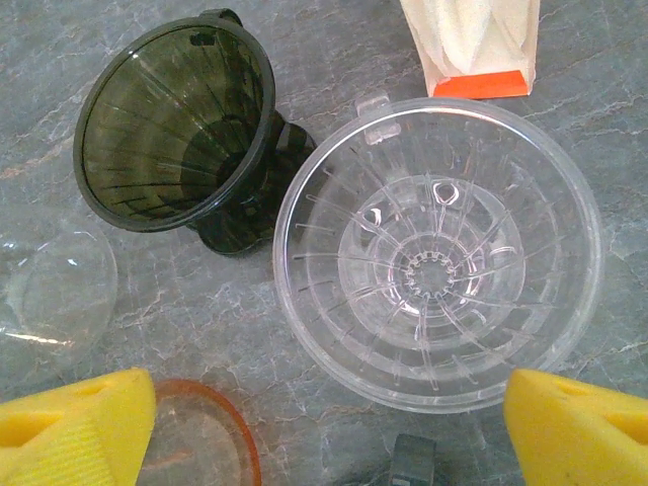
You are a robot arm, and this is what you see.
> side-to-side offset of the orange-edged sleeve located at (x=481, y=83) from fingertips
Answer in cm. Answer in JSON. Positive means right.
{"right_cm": 8.5}
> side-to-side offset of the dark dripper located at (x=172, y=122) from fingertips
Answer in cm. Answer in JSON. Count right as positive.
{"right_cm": -8.6}
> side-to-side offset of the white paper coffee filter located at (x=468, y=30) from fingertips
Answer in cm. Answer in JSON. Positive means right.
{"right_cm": 6.5}
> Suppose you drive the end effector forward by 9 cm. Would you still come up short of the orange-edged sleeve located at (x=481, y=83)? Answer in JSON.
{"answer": true}
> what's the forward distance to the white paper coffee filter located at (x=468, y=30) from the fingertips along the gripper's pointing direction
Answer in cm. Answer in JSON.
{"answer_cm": 13.7}
